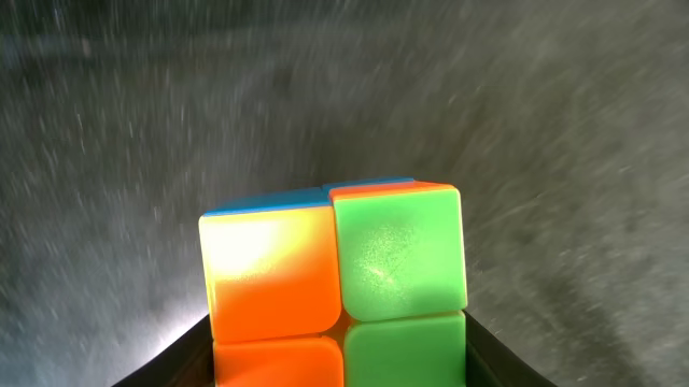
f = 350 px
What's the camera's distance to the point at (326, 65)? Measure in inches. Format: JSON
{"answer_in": 7.4}

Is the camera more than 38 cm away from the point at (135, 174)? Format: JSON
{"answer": false}

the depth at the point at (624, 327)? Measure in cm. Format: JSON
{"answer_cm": 18.5}

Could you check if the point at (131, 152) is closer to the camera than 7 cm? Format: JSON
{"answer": false}

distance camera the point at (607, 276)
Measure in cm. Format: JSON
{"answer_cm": 18.8}

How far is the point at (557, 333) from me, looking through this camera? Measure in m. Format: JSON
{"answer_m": 0.182}

